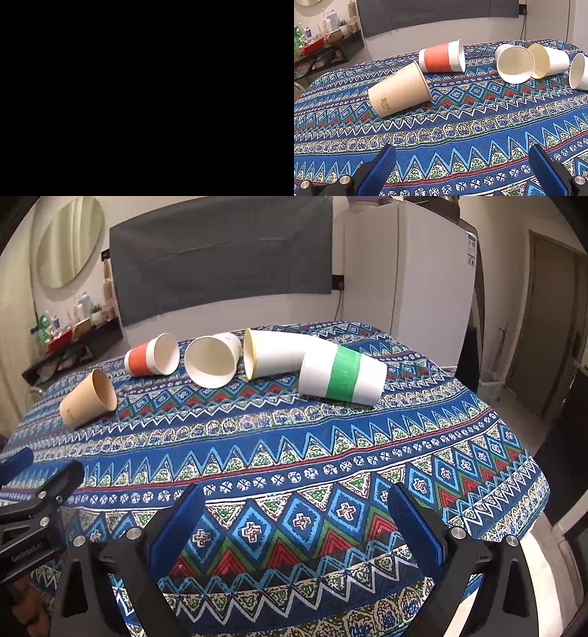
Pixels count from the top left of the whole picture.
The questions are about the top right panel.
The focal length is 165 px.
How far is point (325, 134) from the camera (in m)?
0.21
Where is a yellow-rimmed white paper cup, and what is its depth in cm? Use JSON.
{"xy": [550, 60], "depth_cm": 26.9}
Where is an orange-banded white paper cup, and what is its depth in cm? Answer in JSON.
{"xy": [442, 56], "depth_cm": 31.8}
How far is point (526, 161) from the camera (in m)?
0.16
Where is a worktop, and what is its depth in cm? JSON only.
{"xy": [489, 128], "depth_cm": 21.2}
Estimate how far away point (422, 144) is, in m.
0.19
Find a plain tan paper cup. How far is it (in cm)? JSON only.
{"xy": [399, 93], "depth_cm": 21.9}
